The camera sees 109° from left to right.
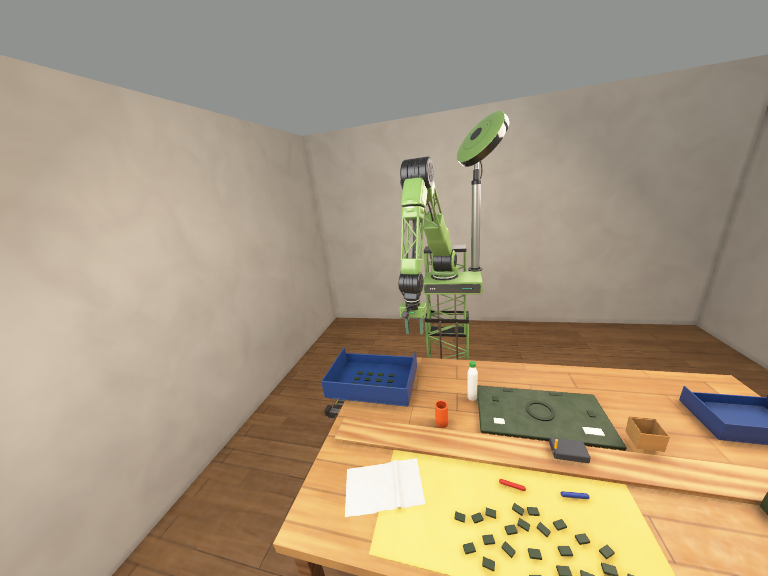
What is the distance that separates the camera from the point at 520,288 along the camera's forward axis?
3.41m

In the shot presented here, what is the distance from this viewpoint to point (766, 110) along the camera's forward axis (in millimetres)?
2360

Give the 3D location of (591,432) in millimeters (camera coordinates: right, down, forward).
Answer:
(872, 607, 1153)

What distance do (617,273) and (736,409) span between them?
2.28m

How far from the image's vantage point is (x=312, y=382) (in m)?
2.85

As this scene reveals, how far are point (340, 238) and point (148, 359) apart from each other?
2501mm

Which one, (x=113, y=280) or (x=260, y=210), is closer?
(x=113, y=280)

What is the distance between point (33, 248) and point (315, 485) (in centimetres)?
162.3

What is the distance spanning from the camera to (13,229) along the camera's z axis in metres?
1.18

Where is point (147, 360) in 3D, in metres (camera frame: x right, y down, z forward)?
(-1.443, 0.442, 1.676)

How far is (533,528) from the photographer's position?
88.5 centimetres

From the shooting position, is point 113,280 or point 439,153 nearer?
point 113,280

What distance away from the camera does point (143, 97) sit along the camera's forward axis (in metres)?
1.67

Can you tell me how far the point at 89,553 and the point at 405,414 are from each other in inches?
69.74

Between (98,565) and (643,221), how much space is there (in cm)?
492.6

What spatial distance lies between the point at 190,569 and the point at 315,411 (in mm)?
1147

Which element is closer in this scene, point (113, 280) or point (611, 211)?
point (113, 280)

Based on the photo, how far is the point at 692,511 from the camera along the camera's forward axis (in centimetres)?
88.7

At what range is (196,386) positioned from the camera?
1.99 meters

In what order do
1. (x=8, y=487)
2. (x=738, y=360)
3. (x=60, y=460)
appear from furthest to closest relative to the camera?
(x=738, y=360) → (x=60, y=460) → (x=8, y=487)

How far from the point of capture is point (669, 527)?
0.86m

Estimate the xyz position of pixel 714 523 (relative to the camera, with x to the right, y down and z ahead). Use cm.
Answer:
(102.7, 73.2, 85.3)

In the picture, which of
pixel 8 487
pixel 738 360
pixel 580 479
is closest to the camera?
pixel 580 479
